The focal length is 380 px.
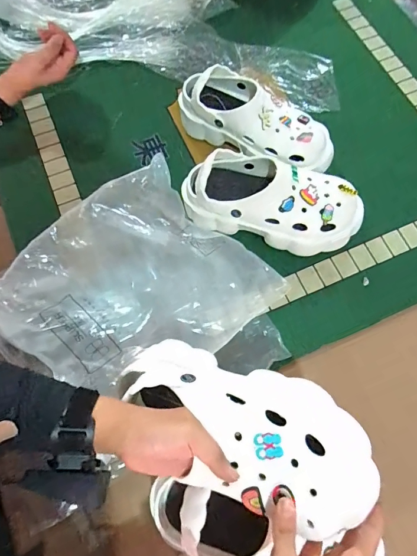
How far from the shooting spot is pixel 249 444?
34.4 centimetres

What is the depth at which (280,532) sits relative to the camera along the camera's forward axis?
311 millimetres

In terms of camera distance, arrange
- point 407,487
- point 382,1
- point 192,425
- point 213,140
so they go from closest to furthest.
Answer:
point 192,425 → point 407,487 → point 213,140 → point 382,1

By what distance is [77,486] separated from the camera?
1.111ft

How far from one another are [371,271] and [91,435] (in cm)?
45.8

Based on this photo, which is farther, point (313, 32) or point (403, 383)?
point (313, 32)

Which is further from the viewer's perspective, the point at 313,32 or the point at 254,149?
the point at 313,32

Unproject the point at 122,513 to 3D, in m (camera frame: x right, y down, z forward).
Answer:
(-0.111, 0.305, 0.495)

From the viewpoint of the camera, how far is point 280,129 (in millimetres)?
581

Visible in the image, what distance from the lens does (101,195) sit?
57.6 centimetres

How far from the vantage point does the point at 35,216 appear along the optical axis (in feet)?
2.106

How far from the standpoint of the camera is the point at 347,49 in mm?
753

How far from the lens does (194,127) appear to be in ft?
2.099

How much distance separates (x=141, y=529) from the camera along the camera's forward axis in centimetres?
49.1

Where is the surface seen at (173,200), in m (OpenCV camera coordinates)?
(-0.054, -0.122, 0.601)

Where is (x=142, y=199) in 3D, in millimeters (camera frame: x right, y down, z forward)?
(-102, -122, 589)

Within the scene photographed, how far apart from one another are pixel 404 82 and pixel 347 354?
1.735ft

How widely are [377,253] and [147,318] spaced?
14.41 inches

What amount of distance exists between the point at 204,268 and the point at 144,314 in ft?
0.353

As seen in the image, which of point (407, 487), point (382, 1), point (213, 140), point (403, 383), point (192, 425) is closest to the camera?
point (192, 425)

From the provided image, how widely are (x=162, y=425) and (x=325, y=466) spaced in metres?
0.145

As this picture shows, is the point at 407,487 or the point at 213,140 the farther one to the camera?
the point at 213,140

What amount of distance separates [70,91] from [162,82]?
0.552 ft
